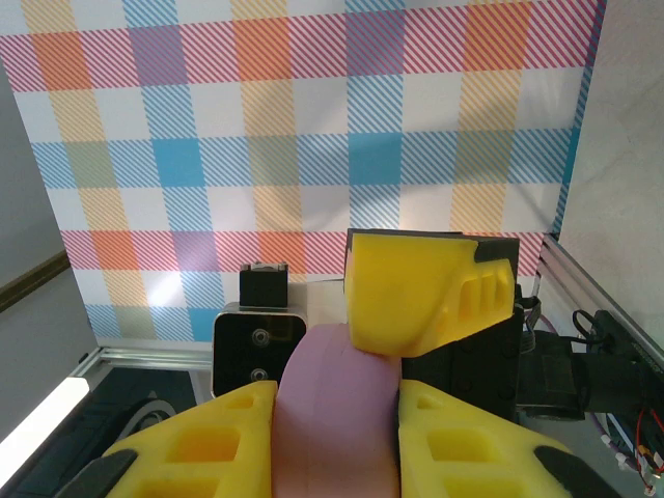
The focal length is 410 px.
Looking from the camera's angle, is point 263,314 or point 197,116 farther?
point 197,116

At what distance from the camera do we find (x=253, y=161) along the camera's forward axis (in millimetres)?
711

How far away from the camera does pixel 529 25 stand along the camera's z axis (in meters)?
0.58

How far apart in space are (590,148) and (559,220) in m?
0.17

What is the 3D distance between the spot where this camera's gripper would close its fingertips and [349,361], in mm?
13

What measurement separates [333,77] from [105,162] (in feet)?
1.47

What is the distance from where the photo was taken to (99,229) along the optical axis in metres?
0.81

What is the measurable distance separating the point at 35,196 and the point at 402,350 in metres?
2.30

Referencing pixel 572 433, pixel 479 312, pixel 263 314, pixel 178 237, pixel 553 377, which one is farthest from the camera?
pixel 178 237

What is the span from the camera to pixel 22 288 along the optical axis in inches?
73.17

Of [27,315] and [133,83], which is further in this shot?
[27,315]

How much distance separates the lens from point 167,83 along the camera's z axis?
675 millimetres

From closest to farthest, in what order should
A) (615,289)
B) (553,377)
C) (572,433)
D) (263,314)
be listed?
(263,314), (553,377), (615,289), (572,433)

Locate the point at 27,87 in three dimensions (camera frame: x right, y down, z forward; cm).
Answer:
(-52.7, -28.6, 71.0)

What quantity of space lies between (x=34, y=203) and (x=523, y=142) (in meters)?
2.10

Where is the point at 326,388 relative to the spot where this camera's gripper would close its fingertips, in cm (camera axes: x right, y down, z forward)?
(-0.2, -0.7, -1.1)

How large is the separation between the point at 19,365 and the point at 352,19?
2119mm

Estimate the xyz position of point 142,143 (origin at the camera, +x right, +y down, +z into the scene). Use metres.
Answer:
(-0.330, -0.191, 0.725)

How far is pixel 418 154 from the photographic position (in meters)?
0.67

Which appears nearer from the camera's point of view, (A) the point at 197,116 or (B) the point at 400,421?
(B) the point at 400,421

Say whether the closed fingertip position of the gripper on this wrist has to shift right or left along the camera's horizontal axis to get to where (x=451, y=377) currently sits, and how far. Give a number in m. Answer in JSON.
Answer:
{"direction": "right", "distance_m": 0.049}

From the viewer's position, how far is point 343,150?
26.85 inches

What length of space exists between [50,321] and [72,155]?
1675 mm

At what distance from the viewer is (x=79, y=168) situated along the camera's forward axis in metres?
0.76

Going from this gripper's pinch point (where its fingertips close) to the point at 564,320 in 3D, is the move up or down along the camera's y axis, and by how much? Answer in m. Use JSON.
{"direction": "down", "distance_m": 0.071}

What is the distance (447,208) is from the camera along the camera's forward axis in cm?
69.8

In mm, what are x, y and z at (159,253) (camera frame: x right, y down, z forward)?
(-337, 6, 817)
